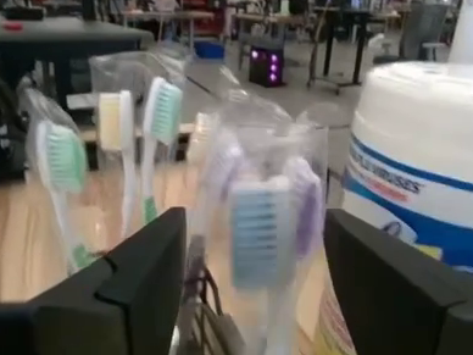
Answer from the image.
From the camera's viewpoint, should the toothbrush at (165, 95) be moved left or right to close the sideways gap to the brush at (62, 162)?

left

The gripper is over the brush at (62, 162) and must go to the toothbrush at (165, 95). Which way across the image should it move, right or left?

right

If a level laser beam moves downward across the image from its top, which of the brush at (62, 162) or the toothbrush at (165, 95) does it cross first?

the toothbrush

